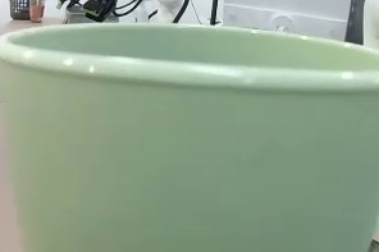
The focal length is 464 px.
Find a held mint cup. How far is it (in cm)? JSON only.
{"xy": [199, 242], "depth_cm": 6.3}
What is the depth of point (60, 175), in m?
0.063
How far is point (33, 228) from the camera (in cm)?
7.2
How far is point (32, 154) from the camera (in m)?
0.065
